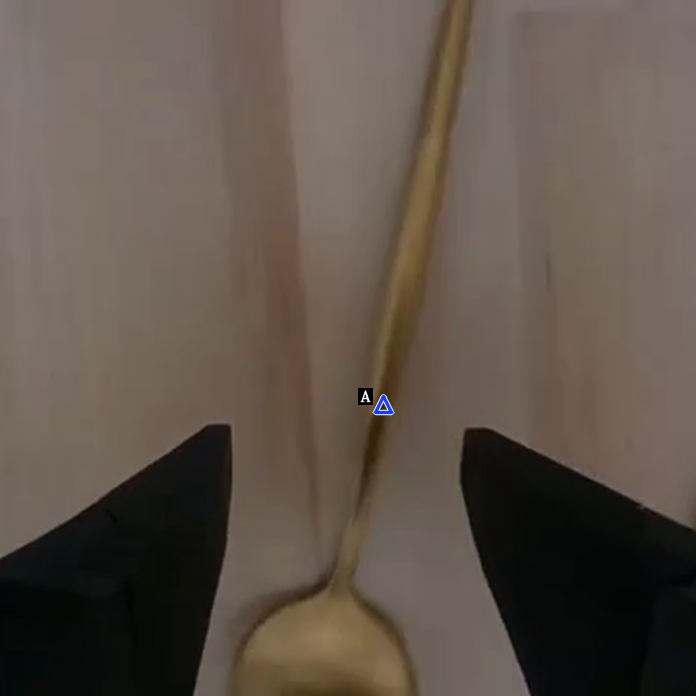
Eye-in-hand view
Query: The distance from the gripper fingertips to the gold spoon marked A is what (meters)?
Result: 0.021
